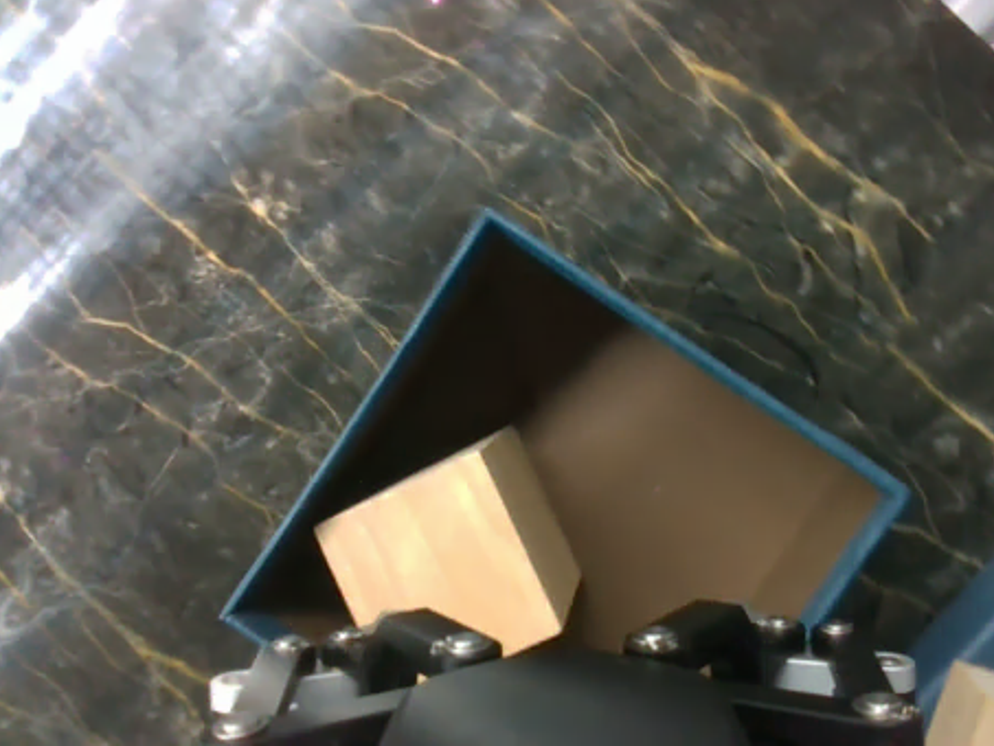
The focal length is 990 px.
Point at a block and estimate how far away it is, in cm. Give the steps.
Location: (448, 547)
Endpoints: (354, 615), (554, 520)
Apparent size = sqrt((554 - 354)**2 + (615 - 520)**2) = 221 px
Real size ~ 7.3 cm
Distance from the camera = focal length * real size / apparent size = 990 * 7.3 / 221 = 32.7 cm
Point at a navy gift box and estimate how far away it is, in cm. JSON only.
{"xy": [521, 321], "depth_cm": 35.1}
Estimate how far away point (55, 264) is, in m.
0.364
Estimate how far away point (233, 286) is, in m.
0.361
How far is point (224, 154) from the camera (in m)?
0.359
